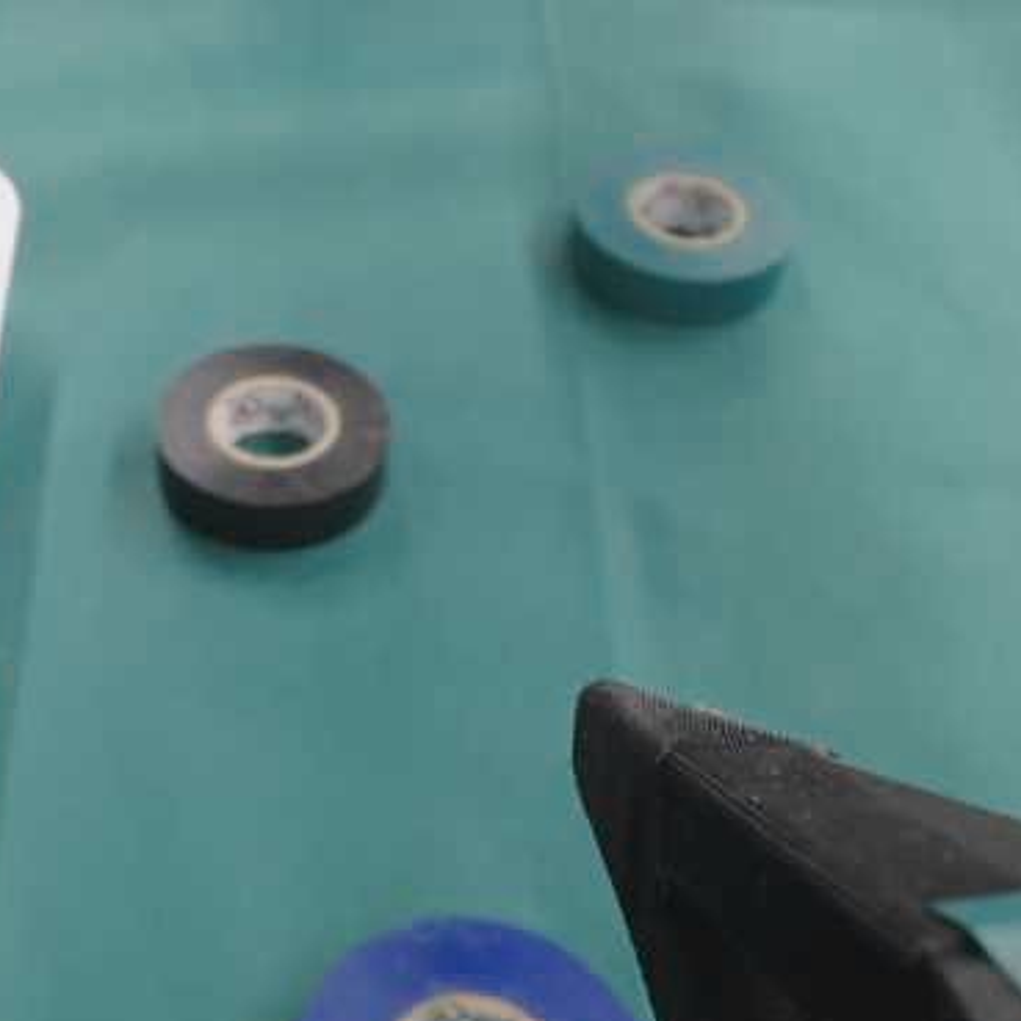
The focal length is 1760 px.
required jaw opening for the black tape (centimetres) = 6.3
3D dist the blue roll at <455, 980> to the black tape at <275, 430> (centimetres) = 19.8
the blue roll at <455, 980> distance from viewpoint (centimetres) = 38.3
